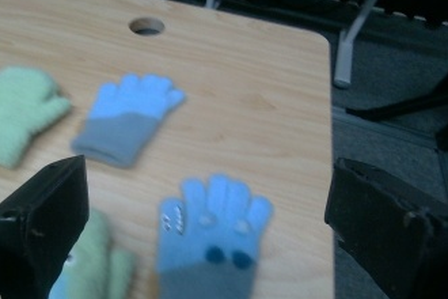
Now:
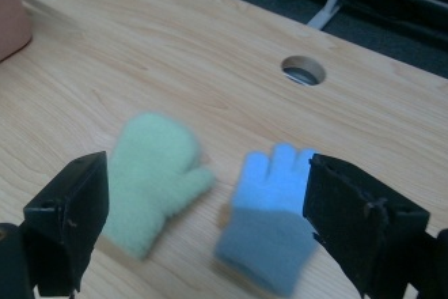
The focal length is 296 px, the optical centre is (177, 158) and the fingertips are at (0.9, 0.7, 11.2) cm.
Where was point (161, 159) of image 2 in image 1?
[23, 96]
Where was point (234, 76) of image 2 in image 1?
[89, 38]
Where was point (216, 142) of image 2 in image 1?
[75, 83]
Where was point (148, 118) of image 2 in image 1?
[10, 71]
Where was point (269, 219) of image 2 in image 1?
[114, 119]
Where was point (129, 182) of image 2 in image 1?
out of view
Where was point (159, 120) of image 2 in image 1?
[20, 70]
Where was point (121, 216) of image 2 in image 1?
out of view
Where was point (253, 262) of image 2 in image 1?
[99, 145]
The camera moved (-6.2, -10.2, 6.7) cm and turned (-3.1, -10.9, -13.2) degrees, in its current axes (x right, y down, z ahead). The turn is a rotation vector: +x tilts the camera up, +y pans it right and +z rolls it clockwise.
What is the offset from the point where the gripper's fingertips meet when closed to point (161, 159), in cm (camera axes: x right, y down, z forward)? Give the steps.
In image 1: (23, 96)
Lens distortion: small
Corrected for the turn = (23, 96) rotated by (3.1, 10.9, 13.2) degrees = (105, 59)
Shift in y = 59 − 159 = -100 px
Pixels from centre = 59 − 158 = -99 px
Depth = (focal length × move down − pixels from centre × move ahead) ÷ shift = (296 × (-10.2) − (-99) × 6.7) ÷ (-100) = (-3019.2 − (-663.3)) ÷ (-100) = -2355.9 ÷ (-100) = 23.6 cm
Right of the camera = (x − centre x) × depth ÷ focal length = (161 − 177) × 23.6 ÷ 296 = -1.3 cm
Down from the camera = (y − centre y) × depth ÷ focal length = (159 − 158) × 23.6 ÷ 296 = 0.1 cm
From the fingertips = (right, down, depth) − fingertips = (-1.3, 0.1, 23.6) − (0.9, 0.7, 11.2) = (-2.2, -0.6, 12.4) cm
Between the fingers? no
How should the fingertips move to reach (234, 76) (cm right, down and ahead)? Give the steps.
In image 1: (89, 38)
Lens distortion: small
Corrected for the turn = (89, 38) rotated by (3.1, 10.9, 13.2) degrees = (177, 12)
Shift in y = 12 − 76 = -64 px
Pixels from centre = 12 − 158 = -146 px
Depth = (focal length × move down − pixels from centre × move ahead) ÷ shift = (296 × (-10.2) − (-146) × 6.7) ÷ (-64) = (-3019.2 − (-978.2)) ÷ (-64) = -2041 ÷ (-64) = 31.9 cm
Right of the camera = (x − centre x) × depth ÷ focal length = (234 − 177) × 31.9 ÷ 296 = 6.1 cm
Down from the camera = (y − centre y) × depth ÷ focal length = (76 − 158) × 31.9 ÷ 296 = -8.8 cm
From the fingertips = (right, down, depth) − fingertips = (6.1, -8.8, 31.9) − (0.9, 0.7, 11.2) = (5.2, -9.5, 20.7) cm
Between the fingers? no
